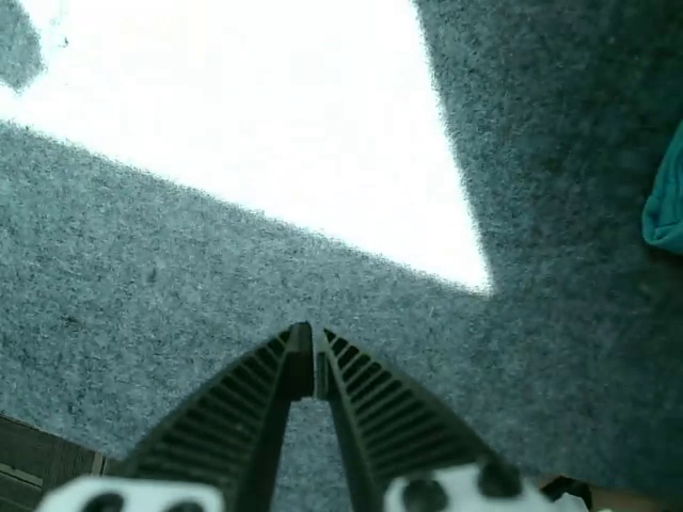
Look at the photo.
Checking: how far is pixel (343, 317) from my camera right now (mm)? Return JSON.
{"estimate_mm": 250}
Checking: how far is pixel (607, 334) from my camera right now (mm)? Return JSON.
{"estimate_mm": 231}
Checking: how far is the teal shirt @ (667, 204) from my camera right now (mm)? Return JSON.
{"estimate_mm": 208}
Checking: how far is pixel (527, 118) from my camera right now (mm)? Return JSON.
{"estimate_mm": 215}
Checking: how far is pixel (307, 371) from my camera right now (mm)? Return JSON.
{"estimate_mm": 124}
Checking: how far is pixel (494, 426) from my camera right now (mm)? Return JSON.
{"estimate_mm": 249}
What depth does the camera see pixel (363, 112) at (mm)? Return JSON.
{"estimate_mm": 225}
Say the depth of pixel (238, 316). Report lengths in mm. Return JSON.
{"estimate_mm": 259}
